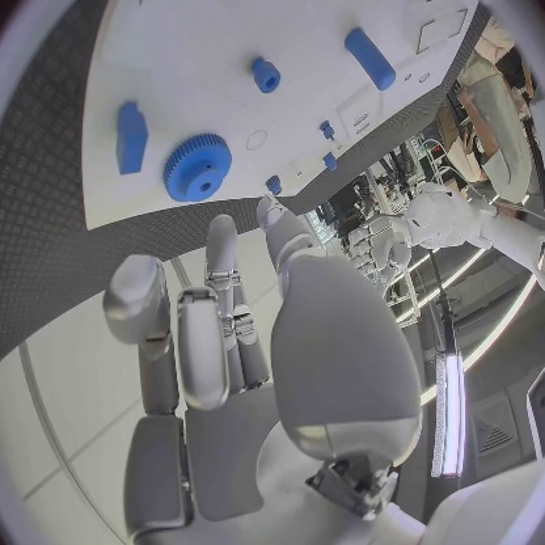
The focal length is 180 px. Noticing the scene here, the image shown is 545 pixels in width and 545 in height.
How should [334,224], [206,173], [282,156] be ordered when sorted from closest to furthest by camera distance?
[206,173] → [282,156] → [334,224]

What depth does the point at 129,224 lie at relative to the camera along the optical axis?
141 millimetres

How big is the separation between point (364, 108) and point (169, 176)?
0.239 metres

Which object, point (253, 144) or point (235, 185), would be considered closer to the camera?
point (253, 144)

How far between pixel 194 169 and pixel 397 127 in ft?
1.569

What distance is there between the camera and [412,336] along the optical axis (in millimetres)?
2311

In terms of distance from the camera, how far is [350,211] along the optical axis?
68.80 inches

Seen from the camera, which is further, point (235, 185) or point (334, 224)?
point (334, 224)

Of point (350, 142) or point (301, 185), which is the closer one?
point (350, 142)

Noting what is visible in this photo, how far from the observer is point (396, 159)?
2.199 ft

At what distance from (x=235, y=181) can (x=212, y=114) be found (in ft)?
0.342

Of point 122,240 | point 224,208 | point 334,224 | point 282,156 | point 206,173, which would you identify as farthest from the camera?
point 334,224

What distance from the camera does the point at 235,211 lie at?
309 mm

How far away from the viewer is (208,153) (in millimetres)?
118

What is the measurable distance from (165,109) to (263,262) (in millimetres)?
1345

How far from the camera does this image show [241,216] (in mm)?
352

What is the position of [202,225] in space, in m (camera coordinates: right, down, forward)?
(-0.114, -0.061, 0.274)

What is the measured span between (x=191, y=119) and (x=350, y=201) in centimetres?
196.0

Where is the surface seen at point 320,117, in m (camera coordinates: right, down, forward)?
(0.054, -0.144, 0.172)

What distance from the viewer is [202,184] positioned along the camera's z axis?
132 millimetres

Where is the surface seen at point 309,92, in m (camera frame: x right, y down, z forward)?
(0.032, -0.130, 0.127)

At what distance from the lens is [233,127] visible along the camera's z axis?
126 mm

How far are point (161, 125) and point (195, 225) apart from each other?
0.179m
